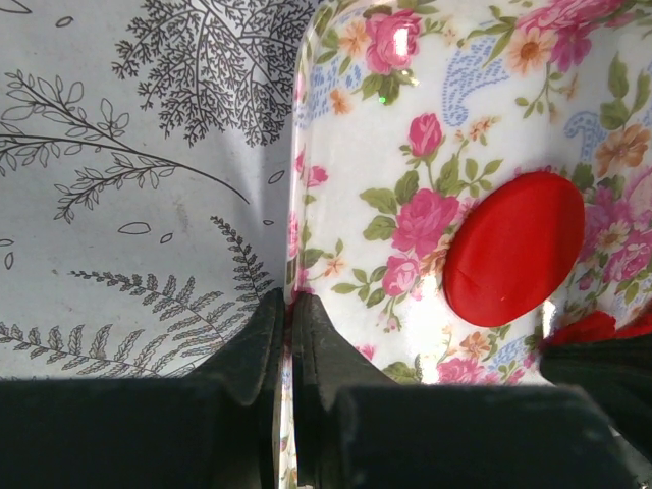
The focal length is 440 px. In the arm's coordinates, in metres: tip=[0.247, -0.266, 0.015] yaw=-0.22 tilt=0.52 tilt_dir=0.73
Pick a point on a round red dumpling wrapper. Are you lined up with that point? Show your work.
Round red dumpling wrapper: pixel (519, 238)
Where the gripper would land: (291, 299)
Error right in the image ≈ 0.086 m
Error up in the image ≈ 0.014 m
Image right, in the arm's axes = (cos(yaw), sin(yaw)) = (cos(-0.22), sin(-0.22)) = (0.976, -0.218)
Image up, in the arm's axes = (-sin(yaw), cos(yaw)) = (0.218, 0.976)
Move = error right * image right + error up * image up = 0.086 * (0.976, -0.218) + 0.014 * (0.218, 0.976) = (0.087, -0.005) m
Target = tip + move = (0.247, -0.266) + (0.087, -0.005) = (0.334, -0.271) m
Distance to move = sqrt(0.087^2 + (-0.005)^2) = 0.087 m
Lined up (within 0.02 m)? 0.087 >= 0.02, so no
